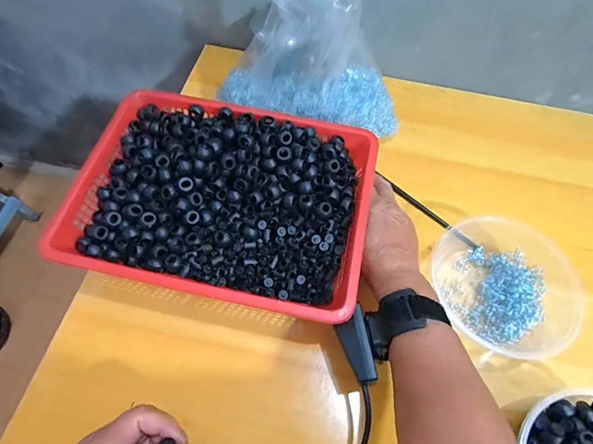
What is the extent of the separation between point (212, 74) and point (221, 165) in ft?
0.847

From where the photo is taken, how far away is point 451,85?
563 millimetres

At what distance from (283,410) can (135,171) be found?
0.283 metres

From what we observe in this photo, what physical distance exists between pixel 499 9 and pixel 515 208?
0.795 feet

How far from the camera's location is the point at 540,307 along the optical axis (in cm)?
38.9

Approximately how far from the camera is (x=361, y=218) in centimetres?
37.5

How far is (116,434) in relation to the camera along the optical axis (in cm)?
28.5

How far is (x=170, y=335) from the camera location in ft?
1.275

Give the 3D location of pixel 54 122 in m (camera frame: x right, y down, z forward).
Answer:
(-0.586, -0.240, 0.911)

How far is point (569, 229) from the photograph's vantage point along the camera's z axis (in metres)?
0.459

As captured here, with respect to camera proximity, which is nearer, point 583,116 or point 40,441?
point 40,441

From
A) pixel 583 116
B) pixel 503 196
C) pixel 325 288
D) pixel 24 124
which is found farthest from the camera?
pixel 24 124

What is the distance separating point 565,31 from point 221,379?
570mm

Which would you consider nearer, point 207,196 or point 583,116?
point 207,196

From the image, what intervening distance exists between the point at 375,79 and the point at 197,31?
0.984 feet

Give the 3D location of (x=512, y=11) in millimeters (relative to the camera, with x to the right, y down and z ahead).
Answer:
(261, -255, 455)

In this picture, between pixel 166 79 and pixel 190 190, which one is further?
pixel 166 79

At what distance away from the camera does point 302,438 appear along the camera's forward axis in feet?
1.142

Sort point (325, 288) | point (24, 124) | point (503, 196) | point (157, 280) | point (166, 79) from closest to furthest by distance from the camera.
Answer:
point (157, 280) < point (325, 288) < point (503, 196) < point (166, 79) < point (24, 124)

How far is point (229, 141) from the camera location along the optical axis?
405mm

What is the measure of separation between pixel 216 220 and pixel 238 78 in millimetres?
201

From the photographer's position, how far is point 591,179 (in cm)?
48.7

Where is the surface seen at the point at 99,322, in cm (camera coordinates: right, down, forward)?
(-20.2, 10.3, 38.6)
